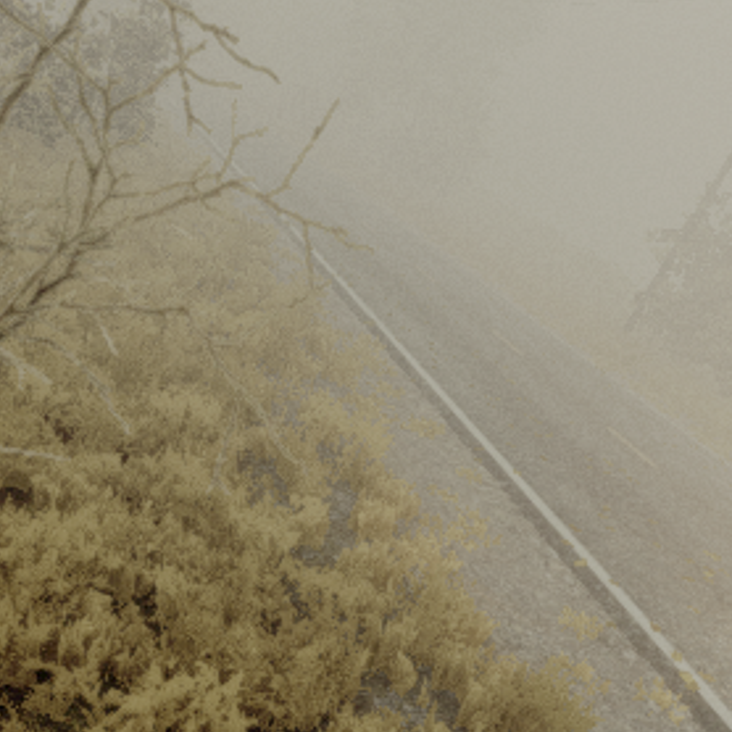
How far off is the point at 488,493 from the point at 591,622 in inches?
99.9

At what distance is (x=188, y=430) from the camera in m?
8.04

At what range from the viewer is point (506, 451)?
453 inches

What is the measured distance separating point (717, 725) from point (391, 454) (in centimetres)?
474

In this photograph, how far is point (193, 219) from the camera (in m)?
17.1

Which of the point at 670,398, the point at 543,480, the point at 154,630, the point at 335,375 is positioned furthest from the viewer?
the point at 670,398

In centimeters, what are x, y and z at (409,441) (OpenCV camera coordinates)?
(56, 101, 1086)

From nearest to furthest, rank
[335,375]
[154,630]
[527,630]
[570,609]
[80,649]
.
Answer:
[80,649] < [154,630] < [527,630] < [570,609] < [335,375]

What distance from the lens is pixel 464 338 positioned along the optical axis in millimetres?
17221

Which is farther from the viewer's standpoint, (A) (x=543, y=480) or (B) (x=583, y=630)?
(A) (x=543, y=480)

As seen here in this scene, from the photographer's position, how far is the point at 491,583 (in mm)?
7881

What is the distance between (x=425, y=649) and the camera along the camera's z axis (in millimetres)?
6070

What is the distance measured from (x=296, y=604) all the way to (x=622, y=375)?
59.7 feet

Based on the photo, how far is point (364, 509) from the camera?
7734mm

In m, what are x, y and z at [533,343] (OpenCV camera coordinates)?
(3.84, -0.38, 19.94)

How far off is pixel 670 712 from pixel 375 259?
16392 millimetres

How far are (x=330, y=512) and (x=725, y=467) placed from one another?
36.4 feet

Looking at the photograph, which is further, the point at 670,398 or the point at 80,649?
the point at 670,398

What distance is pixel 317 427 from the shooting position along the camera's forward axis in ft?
32.0

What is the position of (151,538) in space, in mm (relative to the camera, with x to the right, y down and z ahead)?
(-1629, 1320, 6240)

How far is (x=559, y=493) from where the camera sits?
10659 millimetres

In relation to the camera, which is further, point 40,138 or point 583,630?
point 40,138
